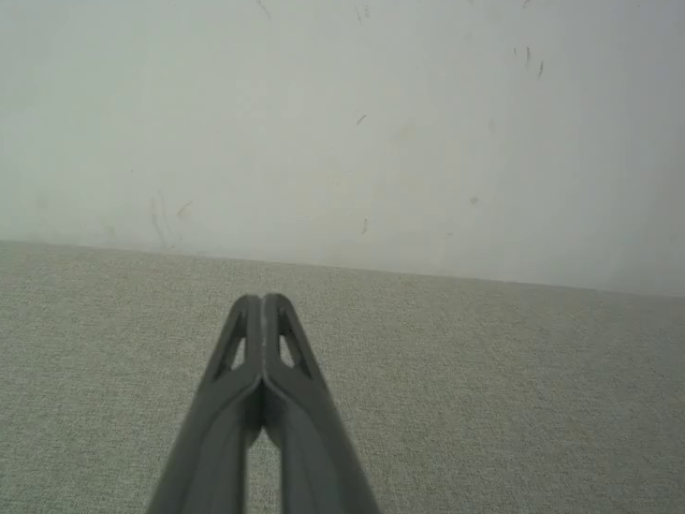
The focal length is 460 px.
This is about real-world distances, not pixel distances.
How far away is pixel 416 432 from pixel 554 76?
0.421 metres

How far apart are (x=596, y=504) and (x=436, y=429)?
0.077m

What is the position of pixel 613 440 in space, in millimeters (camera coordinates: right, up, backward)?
(143, -98, -266)

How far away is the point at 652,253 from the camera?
62.4cm

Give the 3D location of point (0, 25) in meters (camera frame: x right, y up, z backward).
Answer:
(-0.359, 0.245, -0.426)

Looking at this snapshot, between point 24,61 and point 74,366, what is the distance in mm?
377

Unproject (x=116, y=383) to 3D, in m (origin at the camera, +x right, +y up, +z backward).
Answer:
(-0.133, -0.075, -0.259)

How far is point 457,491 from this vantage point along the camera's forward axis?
0.745 ft

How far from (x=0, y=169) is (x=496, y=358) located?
56.9 cm

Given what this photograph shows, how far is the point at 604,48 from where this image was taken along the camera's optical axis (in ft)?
1.627

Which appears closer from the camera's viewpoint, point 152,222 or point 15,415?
point 15,415

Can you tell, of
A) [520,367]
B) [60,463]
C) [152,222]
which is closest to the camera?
[60,463]

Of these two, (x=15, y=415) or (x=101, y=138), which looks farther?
(x=101, y=138)

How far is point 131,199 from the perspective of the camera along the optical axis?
531mm

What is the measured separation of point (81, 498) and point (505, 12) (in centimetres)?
52.9

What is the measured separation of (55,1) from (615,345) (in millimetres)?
582

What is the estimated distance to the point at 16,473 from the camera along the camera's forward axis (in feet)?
0.671

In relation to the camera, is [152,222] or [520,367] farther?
[152,222]

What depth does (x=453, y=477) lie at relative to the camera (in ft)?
0.766

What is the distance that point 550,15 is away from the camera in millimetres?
476

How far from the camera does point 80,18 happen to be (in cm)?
43.1

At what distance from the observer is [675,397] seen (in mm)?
302

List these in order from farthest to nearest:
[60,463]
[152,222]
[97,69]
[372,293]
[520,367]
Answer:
[152,222]
[97,69]
[372,293]
[520,367]
[60,463]
